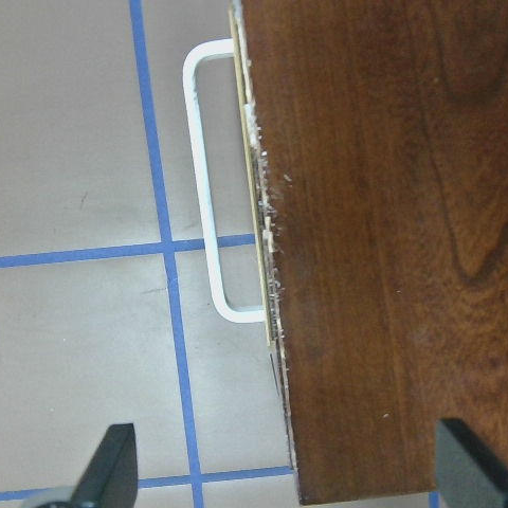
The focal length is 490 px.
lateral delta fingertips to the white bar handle About 3.1 centimeters to the left, I think.
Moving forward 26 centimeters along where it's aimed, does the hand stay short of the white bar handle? no
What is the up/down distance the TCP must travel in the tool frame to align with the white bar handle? Looks like 16.3 centimeters up.
